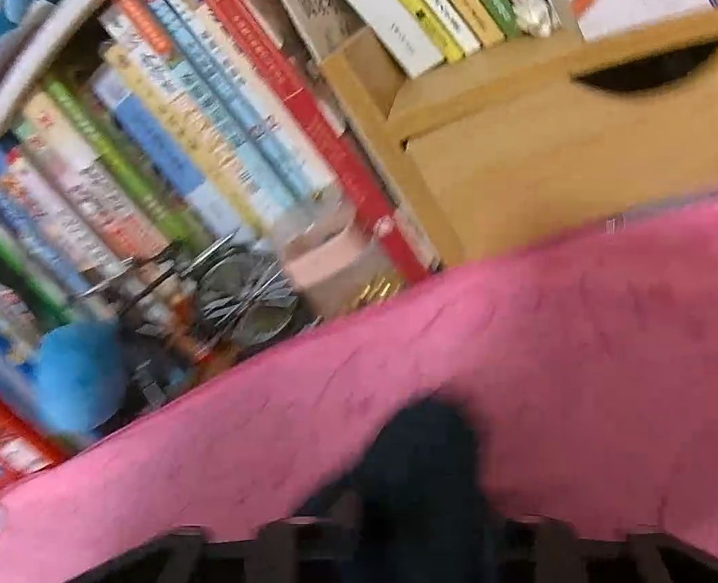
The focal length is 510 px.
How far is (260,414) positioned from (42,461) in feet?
0.950

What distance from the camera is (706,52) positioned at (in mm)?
152

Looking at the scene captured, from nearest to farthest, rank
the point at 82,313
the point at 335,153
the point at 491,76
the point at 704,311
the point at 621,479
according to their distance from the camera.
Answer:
the point at 621,479
the point at 704,311
the point at 491,76
the point at 335,153
the point at 82,313

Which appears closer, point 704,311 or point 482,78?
point 704,311

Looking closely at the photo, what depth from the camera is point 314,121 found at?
8.60 inches

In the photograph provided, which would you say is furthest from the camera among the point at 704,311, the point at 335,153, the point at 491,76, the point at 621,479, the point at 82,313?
the point at 82,313

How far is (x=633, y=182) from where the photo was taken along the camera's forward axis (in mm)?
190

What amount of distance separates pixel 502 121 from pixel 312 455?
0.524 ft

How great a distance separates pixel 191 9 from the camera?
215mm

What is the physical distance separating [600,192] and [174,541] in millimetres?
199

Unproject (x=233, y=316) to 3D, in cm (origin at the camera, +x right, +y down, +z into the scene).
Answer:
(-7.9, 1.4, 31.4)

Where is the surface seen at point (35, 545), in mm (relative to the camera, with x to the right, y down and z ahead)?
(-273, 188, 317)

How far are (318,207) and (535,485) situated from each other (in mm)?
174

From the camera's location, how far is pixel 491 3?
22.1 centimetres

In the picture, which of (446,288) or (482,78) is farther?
(446,288)

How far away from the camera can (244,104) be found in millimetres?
248

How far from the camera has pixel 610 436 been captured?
13.9 centimetres

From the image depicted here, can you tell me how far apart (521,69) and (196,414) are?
0.255 metres

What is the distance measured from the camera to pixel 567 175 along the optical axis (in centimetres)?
19.7

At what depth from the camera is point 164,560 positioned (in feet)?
0.243

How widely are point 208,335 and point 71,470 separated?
0.605ft

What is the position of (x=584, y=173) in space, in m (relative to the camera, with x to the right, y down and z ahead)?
(0.091, -0.052, 0.194)

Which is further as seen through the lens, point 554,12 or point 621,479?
point 554,12
